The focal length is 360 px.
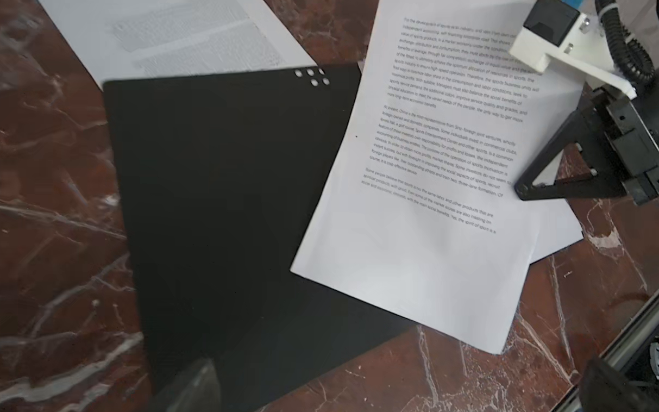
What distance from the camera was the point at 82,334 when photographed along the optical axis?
31.2cm

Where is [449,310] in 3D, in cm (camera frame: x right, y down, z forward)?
(11.3, 9.1, 33.5)

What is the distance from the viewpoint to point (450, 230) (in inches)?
12.95

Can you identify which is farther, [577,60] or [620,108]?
[577,60]

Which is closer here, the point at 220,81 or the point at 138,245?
the point at 138,245

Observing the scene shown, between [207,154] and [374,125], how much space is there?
6.46 inches

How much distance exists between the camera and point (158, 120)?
385 mm

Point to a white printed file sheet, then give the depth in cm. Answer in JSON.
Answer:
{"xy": [432, 186], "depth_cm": 33.4}

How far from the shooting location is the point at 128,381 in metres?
0.306

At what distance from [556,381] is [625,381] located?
0.362 m

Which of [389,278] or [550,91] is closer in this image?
[550,91]

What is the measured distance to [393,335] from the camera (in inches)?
13.76

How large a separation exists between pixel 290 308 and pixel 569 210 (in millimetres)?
383

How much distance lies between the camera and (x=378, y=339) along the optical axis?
34.6 centimetres

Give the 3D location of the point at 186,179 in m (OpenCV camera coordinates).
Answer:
(-0.127, -0.025, 0.368)

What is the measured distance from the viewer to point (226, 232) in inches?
14.02

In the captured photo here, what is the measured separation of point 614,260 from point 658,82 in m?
0.325

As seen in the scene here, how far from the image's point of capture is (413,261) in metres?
0.352
